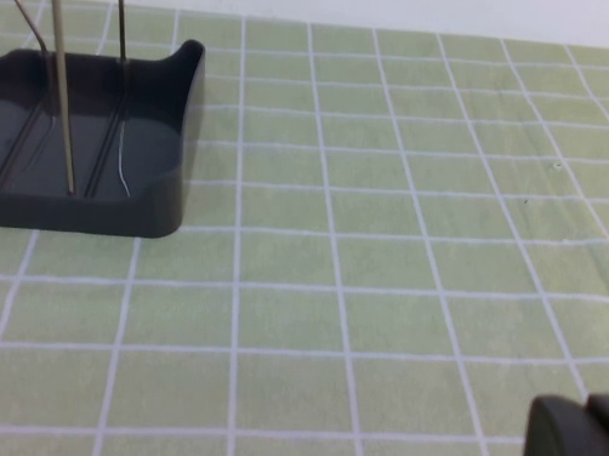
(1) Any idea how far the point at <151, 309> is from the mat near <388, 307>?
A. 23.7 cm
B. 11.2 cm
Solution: B
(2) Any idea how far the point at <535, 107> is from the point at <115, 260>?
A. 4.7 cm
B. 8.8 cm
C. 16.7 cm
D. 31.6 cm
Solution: D
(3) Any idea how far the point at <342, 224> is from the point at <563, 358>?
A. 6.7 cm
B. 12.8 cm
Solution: B
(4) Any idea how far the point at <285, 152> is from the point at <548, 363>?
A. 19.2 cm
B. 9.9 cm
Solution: A
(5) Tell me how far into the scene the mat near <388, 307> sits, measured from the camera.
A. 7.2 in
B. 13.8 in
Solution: B
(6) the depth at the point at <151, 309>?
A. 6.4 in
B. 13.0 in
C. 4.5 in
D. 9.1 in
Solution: B
